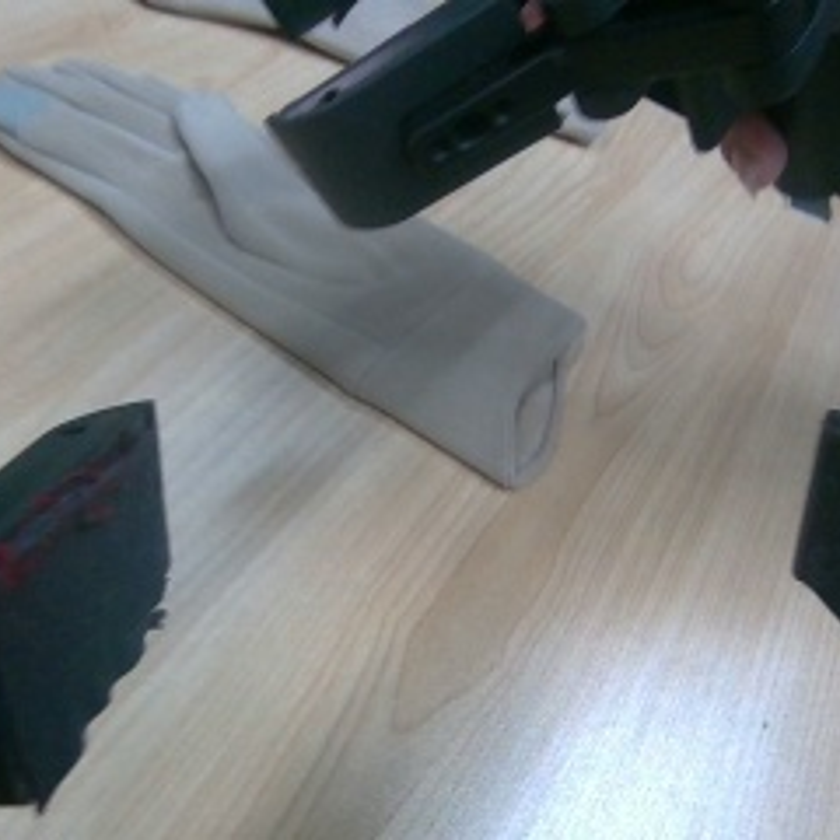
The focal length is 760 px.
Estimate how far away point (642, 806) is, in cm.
18.0
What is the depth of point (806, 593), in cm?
23.0
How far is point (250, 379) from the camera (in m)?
0.235
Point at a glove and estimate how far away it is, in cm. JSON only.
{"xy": [383, 306], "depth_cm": 25.3}
